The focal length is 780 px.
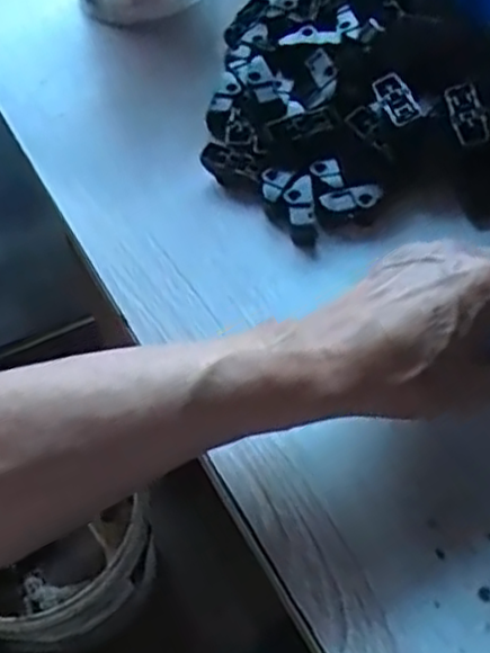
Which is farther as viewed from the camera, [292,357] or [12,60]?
[12,60]

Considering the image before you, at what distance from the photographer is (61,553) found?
41.65 inches

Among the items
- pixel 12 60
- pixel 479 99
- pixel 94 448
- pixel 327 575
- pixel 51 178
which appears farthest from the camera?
pixel 12 60

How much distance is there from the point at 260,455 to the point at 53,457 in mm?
102

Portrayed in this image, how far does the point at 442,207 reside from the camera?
47.2cm

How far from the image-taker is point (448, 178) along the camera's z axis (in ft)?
1.54

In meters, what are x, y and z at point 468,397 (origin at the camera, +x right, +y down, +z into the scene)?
(0.104, 0.033, 0.365)

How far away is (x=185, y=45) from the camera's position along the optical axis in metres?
0.59

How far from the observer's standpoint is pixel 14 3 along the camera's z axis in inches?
25.04

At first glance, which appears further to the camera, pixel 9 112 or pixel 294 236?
pixel 9 112

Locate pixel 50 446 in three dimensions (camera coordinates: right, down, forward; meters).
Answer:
(-0.081, 0.050, 0.325)

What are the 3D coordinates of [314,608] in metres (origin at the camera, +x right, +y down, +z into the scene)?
(0.032, 0.127, 0.357)

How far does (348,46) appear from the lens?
517 mm

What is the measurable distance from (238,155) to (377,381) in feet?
0.70

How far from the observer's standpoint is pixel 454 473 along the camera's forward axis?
38.7 centimetres

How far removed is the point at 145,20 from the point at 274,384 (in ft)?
1.28

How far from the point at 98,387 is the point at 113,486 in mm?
43

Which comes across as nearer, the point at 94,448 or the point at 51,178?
the point at 94,448

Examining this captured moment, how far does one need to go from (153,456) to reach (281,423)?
58 millimetres

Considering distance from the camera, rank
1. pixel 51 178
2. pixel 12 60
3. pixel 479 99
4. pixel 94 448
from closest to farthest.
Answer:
1. pixel 94 448
2. pixel 479 99
3. pixel 51 178
4. pixel 12 60

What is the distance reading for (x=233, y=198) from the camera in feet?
1.64

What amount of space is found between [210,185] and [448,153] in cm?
15.4

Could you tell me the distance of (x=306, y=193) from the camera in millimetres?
478
